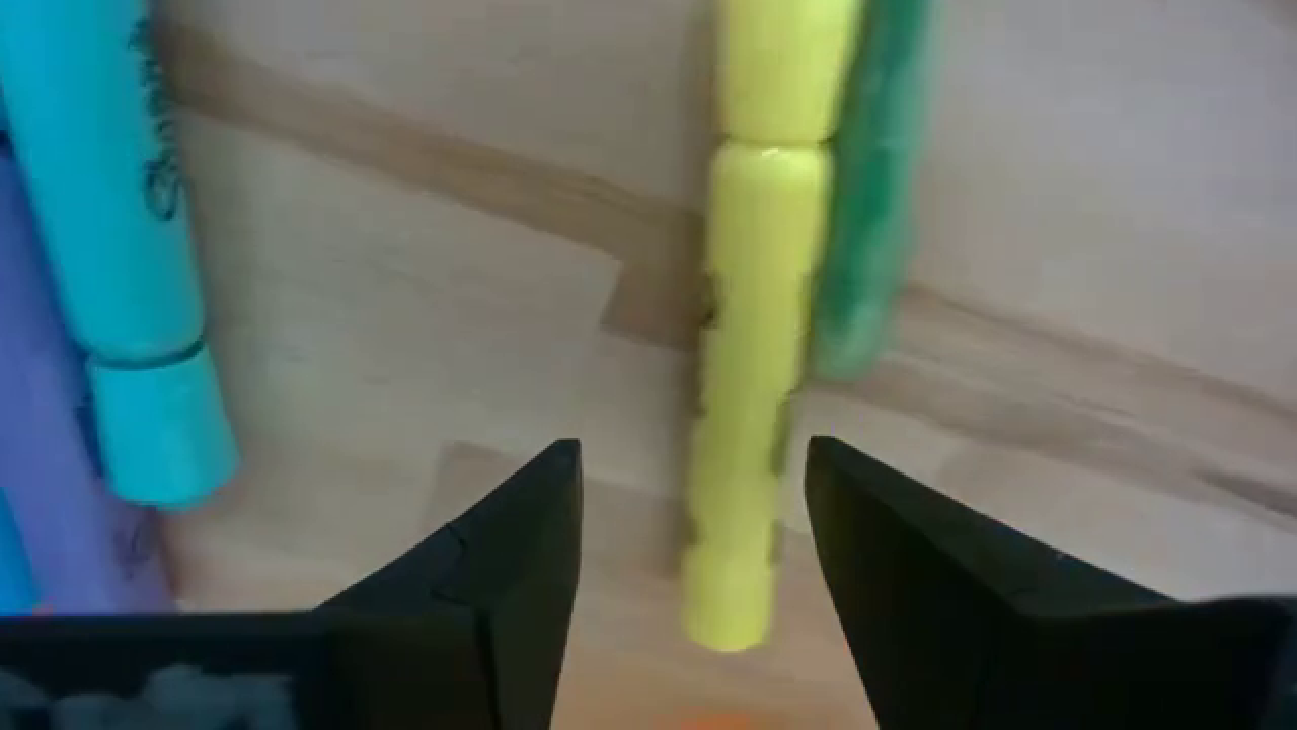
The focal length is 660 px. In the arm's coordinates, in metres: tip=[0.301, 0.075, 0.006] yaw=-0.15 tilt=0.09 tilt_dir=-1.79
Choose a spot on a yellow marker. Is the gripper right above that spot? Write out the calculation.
Yellow marker: pixel (754, 305)
Spot straight below the gripper: (709, 474)
Gap right in the picture ≈ 0.005 m
Gap up in the picture ≈ 0.030 m
Picture right, in the arm's axes = (cos(yaw), sin(yaw)) = (cos(-0.15), sin(-0.15)) = (0.989, -0.149)
Picture up, in the arm's axes = (-sin(yaw), cos(yaw)) = (0.149, 0.989)
Move = gap right · picture right + gap up · picture up = 0.005 · (0.989, -0.149) + 0.030 · (0.149, 0.989) = (0.009, 0.029) m
Target = tip + move = (0.301, 0.075) + (0.009, 0.029) = (0.310, 0.104) m
Distance to move = √(0.009² + 0.029²) = 0.030 m
Lined up (within 0.02 m)? 0.030 ≥ 0.02, so no
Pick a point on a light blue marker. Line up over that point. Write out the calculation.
Light blue marker: pixel (120, 244)
Spot straight below the gripper: (709, 474)
Gap right in the picture ≈ -0.083 m
Gap up in the picture ≈ 0.039 m
Picture right, in the arm's axes = (cos(yaw), sin(yaw)) = (cos(-0.15), sin(-0.15)) = (0.989, -0.149)
Picture up, in the arm's axes = (-sin(yaw), cos(yaw)) = (0.149, 0.989)
Move = gap right · picture right + gap up · picture up = -0.083 · (0.989, -0.149) + 0.039 · (0.149, 0.989) = (-0.076, 0.051) m
Target = tip + move = (0.301, 0.075) + (-0.076, 0.051) = (0.225, 0.126) m
Distance to move = √((-0.076)² + 0.051²) = 0.092 m
Lined up before the move (within 0.02 m)? 0.092 ≥ 0.02, so no
